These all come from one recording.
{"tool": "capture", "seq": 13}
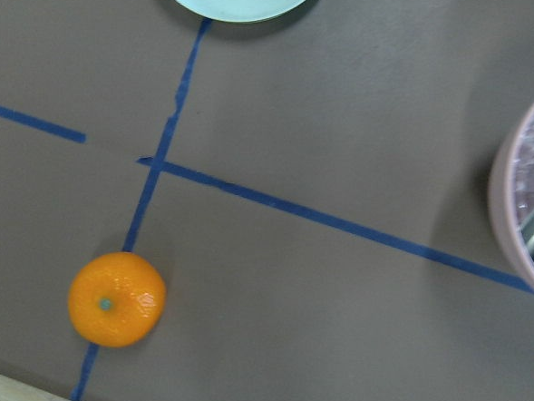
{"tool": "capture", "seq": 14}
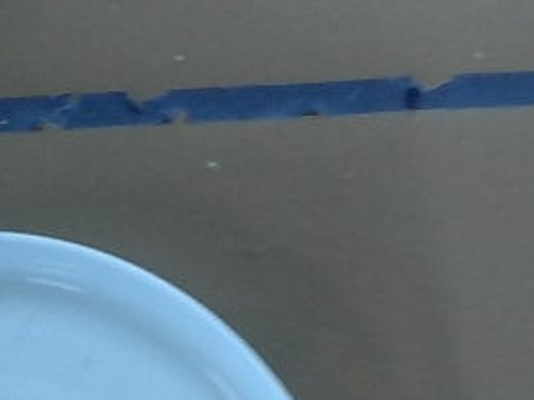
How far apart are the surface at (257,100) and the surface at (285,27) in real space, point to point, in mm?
22 millimetres

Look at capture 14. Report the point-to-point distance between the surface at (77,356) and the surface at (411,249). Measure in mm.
94 millimetres

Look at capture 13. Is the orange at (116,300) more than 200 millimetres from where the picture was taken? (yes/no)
Yes

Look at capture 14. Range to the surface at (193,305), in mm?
243 millimetres

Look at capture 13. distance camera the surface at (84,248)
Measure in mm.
383 millimetres

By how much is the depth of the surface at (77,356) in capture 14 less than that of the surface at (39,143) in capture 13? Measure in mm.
145 millimetres

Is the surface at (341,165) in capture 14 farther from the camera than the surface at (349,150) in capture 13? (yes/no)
No

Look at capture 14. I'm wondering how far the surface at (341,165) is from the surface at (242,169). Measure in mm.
27 millimetres

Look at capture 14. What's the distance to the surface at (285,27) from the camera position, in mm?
261 millimetres

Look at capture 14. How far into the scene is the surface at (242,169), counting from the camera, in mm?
259 millimetres

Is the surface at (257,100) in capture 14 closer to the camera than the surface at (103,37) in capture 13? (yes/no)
Yes

